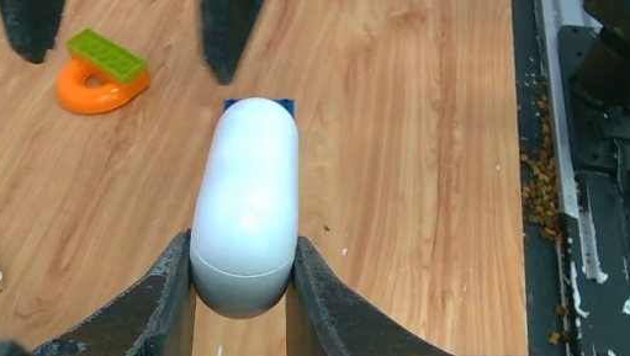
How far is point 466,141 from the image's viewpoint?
1.686ft

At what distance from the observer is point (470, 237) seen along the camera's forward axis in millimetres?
450

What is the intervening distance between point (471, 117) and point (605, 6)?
0.452ft

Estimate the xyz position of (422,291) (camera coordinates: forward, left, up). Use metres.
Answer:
(0.418, -0.080, -0.086)

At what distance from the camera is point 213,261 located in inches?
4.38

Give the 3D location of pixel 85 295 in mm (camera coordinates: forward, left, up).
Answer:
(400, 180, -92)

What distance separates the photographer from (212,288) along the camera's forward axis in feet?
0.37

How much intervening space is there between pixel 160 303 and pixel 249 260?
0.02 meters

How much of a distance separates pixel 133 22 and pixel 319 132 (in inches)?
11.00

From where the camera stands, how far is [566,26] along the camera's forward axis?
1.995 feet

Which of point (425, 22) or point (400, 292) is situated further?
point (425, 22)

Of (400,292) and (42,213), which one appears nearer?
(400,292)

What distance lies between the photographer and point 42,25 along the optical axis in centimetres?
14.0

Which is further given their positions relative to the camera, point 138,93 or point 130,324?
point 138,93

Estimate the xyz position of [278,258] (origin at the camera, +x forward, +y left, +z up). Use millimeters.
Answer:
(115, 8, -17)

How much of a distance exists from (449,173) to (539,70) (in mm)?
192

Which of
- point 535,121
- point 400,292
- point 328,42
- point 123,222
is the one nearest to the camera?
point 400,292

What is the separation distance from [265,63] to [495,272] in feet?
1.01

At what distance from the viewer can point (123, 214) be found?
44.6cm

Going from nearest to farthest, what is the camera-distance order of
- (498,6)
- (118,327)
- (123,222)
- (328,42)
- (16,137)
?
(118,327)
(123,222)
(16,137)
(328,42)
(498,6)

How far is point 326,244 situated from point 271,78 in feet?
0.68

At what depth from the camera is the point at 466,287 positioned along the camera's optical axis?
1.381 feet

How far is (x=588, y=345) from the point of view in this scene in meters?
0.40
